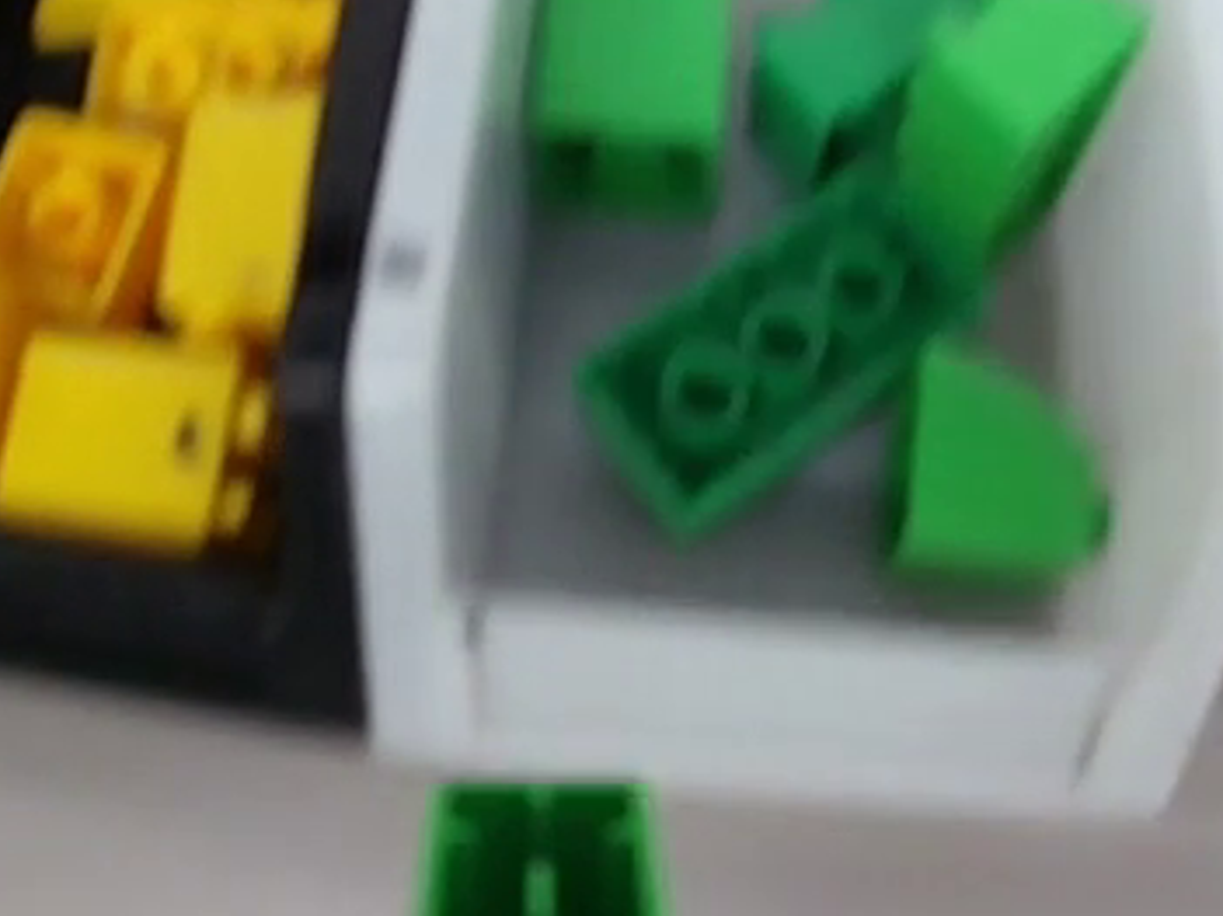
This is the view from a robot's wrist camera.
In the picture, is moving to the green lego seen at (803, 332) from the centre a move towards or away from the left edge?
away from
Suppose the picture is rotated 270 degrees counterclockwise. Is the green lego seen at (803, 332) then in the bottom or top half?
bottom
